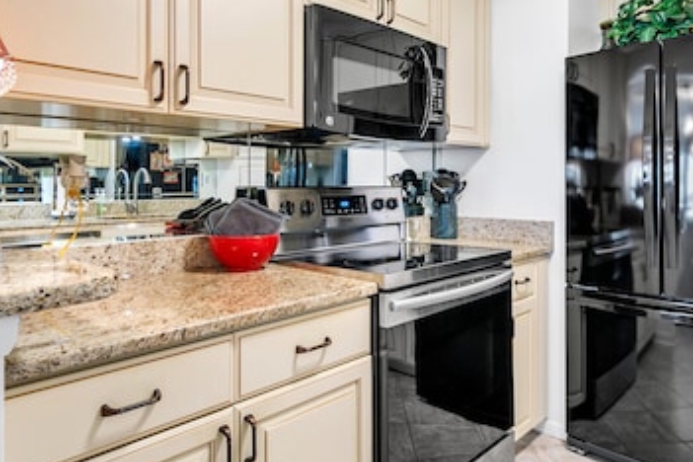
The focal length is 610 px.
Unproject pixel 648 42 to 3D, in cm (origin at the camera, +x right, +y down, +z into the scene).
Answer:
(119, -73, 243)

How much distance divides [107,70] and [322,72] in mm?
729

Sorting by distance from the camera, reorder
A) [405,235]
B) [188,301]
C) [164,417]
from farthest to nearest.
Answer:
[405,235]
[188,301]
[164,417]

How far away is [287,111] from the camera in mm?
1994

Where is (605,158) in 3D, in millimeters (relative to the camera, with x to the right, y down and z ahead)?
(1072, -290, 2515)

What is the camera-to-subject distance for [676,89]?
2299 mm

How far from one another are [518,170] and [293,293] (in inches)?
70.2

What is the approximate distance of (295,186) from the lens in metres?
2.34

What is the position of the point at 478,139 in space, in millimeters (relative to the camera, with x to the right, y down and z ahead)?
(637, -428, 2948)

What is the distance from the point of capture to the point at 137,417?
1.12 metres

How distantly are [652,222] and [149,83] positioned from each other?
74.0 inches

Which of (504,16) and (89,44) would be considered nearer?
(89,44)

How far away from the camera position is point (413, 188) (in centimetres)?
303

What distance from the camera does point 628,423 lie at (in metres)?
2.43

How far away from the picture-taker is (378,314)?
1.69m

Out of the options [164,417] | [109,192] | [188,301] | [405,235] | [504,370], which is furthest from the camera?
[405,235]

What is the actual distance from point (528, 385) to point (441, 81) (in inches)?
53.6

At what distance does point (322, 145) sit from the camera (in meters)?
2.48

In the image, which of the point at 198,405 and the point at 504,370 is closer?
the point at 198,405

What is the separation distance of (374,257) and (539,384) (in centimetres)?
114

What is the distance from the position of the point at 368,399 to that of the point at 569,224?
146cm

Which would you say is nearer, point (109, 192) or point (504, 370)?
point (109, 192)

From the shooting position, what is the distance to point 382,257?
2183mm
